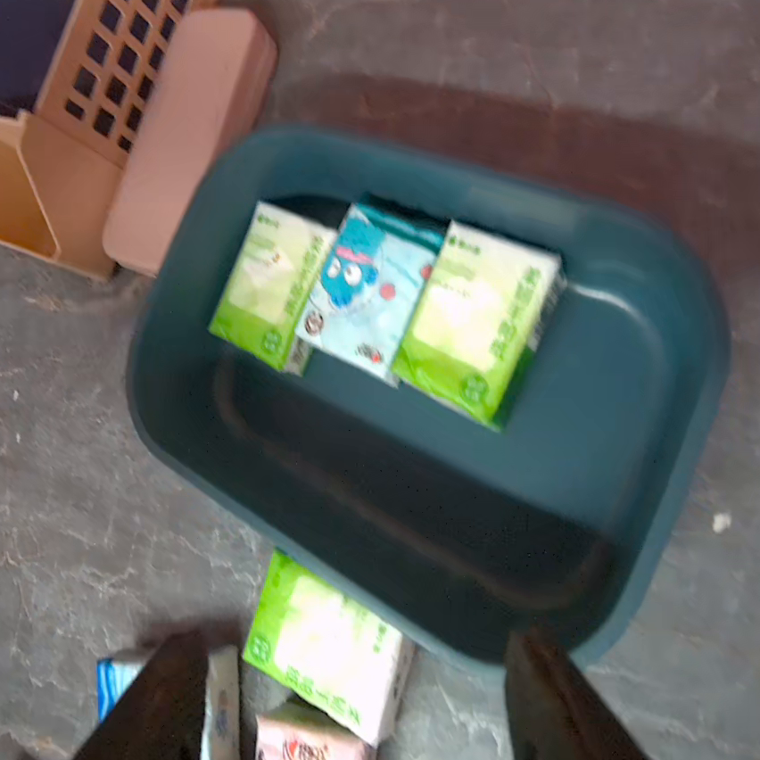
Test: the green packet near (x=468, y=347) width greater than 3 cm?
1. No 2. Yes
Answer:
2
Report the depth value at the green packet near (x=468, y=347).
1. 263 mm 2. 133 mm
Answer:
1
